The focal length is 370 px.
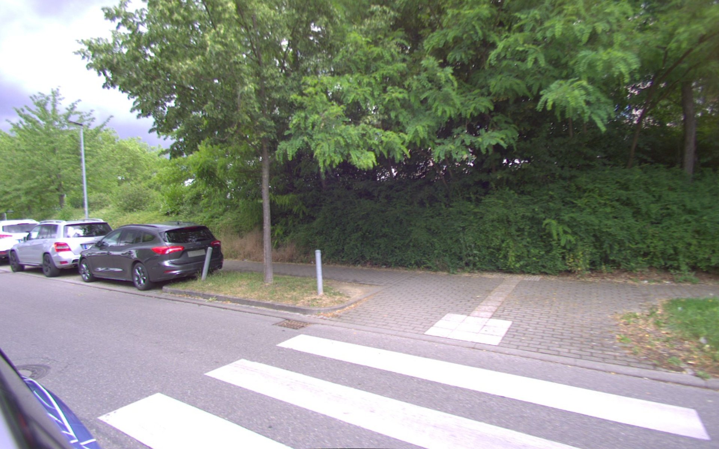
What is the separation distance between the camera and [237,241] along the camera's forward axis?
12.6 m

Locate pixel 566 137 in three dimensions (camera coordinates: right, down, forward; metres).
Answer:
(5.09, -2.00, 8.96)

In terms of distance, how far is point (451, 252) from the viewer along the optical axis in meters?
8.71

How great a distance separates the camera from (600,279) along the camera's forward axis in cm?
706

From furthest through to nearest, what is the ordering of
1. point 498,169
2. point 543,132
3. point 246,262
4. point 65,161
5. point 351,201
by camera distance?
point 65,161
point 246,262
point 351,201
point 498,169
point 543,132

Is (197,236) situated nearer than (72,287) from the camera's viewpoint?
Yes

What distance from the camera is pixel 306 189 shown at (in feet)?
38.7

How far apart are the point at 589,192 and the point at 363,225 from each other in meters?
5.14

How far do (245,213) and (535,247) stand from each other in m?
9.41

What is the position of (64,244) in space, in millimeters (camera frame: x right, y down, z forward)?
(-8397, 609, 10844)

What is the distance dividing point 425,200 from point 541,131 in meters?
3.11

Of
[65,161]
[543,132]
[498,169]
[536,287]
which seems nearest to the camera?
[536,287]

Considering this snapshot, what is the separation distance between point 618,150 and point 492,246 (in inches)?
166

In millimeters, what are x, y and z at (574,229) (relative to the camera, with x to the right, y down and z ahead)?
(4354, 126, 7376)

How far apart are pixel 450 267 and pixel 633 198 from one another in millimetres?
3796

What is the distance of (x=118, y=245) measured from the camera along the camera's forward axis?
898cm

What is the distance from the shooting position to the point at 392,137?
6.43 metres

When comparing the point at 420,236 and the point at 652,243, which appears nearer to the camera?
the point at 652,243

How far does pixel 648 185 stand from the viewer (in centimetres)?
713

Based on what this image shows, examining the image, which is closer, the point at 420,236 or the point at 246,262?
the point at 420,236

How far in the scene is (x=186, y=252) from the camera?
8278 mm

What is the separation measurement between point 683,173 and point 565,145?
7.31 ft

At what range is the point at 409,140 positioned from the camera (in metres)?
6.97
